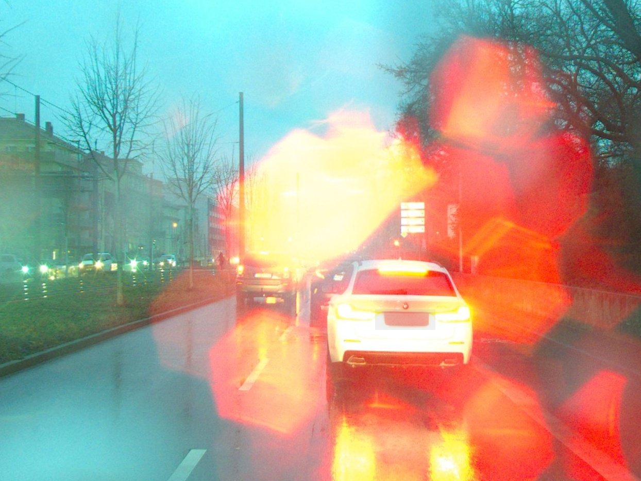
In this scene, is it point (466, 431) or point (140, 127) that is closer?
point (466, 431)

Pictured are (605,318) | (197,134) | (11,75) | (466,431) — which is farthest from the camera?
(197,134)

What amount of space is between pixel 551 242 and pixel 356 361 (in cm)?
1458

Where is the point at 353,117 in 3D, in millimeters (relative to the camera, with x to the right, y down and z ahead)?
(2483, -8832, 62624)

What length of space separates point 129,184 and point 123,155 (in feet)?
2.33

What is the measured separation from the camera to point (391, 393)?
377 inches

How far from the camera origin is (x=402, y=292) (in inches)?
383

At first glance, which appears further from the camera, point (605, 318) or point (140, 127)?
point (140, 127)

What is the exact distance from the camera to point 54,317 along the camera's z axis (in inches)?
732

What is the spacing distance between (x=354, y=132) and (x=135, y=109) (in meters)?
41.8

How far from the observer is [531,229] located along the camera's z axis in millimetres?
25481

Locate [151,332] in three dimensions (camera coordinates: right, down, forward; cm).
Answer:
(-332, 173, 1654)

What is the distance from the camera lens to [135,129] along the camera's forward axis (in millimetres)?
20950

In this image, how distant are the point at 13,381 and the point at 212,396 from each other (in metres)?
2.72

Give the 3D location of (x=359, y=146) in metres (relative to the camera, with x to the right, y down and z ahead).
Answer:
(2.98, -6.76, 62.89)

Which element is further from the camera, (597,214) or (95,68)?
(95,68)

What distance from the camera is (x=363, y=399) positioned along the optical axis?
955cm

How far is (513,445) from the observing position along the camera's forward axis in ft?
30.7

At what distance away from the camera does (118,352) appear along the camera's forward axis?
13.2 meters

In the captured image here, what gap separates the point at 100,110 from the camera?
2118 centimetres

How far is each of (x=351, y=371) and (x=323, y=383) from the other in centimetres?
36

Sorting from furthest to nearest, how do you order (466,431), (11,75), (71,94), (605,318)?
(71,94) > (605,318) > (11,75) > (466,431)

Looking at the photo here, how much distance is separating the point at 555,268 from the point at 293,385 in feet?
55.2
